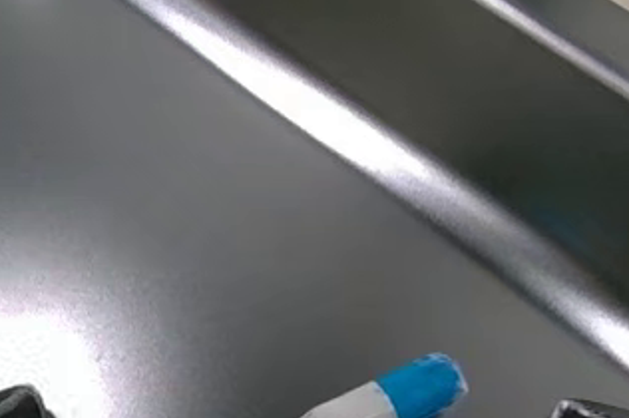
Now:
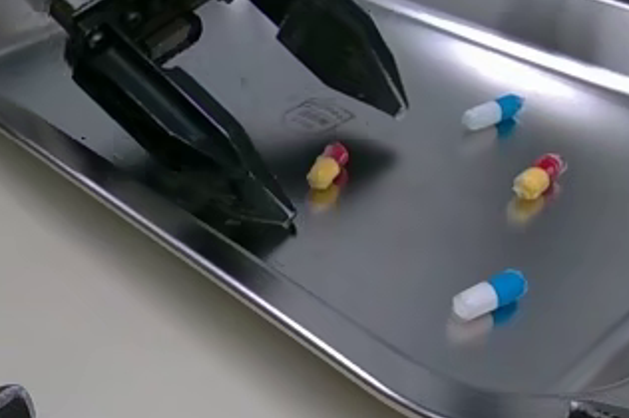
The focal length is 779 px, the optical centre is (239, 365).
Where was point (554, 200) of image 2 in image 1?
out of view
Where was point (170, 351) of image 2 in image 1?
out of view
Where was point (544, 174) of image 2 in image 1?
out of view
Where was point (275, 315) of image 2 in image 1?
out of view
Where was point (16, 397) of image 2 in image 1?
on the gripper
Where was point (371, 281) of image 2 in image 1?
out of view
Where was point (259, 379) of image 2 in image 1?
out of view
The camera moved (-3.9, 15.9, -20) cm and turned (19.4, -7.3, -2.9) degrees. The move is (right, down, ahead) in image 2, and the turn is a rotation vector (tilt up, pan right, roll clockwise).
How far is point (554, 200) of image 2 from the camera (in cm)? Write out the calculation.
Same point in image 1: out of view, so can't triangulate
Depth by eye ≈ 23.2 cm
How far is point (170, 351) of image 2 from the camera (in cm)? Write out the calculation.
Same point in image 1: out of view, so can't triangulate
Depth by eye ≈ 19.4 cm
